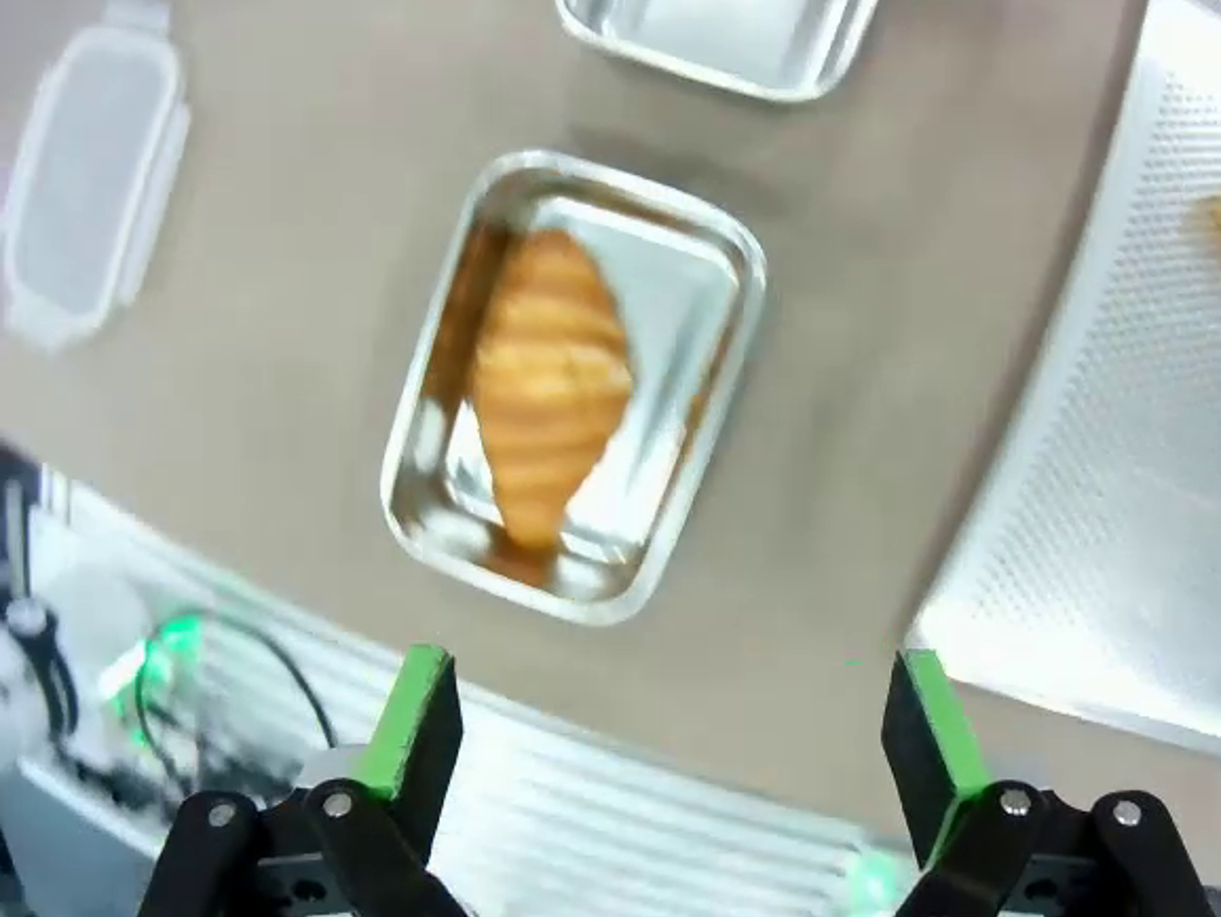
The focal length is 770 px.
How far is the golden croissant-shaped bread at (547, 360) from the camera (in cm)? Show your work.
Actual size ≈ 12.0 cm
Opposite edges: (526, 238), (571, 498)
Apparent size = √((571 - 526)² + (498 - 238)²) = 264 px
Depth = focal length × actual size / apparent size = 770 × 12.0 / 264 = 35.0 cm
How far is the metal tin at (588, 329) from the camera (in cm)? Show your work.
Actual size ≈ 18.6 cm
Opposite edges: (496, 592), (641, 179)
Apparent size = √((641 - 496)² + (592 - 179)²) = 438 px
Depth = focal length × actual size / apparent size = 770 × 18.6 / 438 = 32.7 cm
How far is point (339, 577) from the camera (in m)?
0.398
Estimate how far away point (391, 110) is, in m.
0.344
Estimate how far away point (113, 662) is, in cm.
50.0
